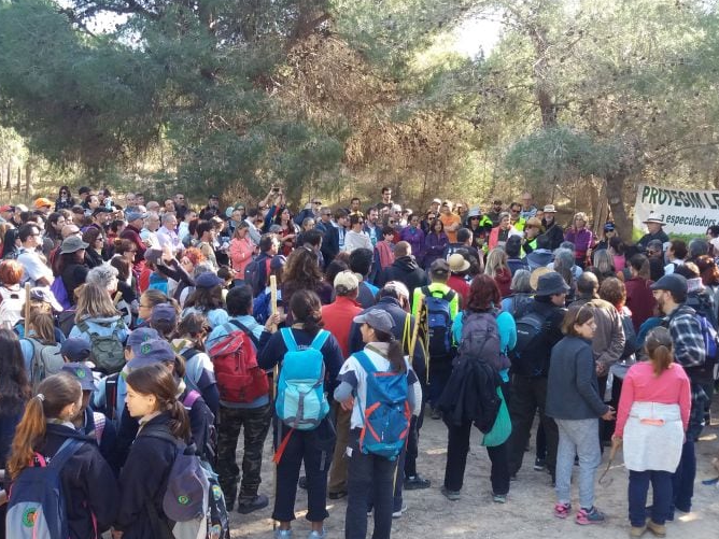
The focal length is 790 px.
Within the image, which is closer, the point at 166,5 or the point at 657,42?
the point at 657,42

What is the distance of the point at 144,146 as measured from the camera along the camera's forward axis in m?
20.7

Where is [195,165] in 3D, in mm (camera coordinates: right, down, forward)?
(-3643, -2306, 17838)

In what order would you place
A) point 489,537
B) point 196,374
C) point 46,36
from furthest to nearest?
1. point 46,36
2. point 489,537
3. point 196,374

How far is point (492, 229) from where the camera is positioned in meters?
12.0

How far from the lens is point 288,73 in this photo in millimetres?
19192

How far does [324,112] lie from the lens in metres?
19.0

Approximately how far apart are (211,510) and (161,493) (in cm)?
30

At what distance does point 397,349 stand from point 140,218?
6479 millimetres

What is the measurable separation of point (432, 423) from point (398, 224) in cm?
501

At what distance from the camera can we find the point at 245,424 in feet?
18.5

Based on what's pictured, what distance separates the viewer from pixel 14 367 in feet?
13.5

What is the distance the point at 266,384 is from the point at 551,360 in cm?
213

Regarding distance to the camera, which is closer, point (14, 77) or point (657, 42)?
point (657, 42)

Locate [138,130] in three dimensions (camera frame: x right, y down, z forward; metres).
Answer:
(-5.35, -3.35, 19.51)

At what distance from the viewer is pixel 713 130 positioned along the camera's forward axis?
13950mm

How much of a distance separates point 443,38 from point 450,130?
2398mm

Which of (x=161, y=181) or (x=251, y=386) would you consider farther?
(x=161, y=181)

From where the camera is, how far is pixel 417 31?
53.0 ft

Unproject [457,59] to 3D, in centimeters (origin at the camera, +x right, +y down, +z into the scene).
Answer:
(222, -469, 1807)

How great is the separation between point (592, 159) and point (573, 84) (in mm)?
1579

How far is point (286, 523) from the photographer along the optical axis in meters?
5.38

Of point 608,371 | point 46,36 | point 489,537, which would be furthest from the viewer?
point 46,36
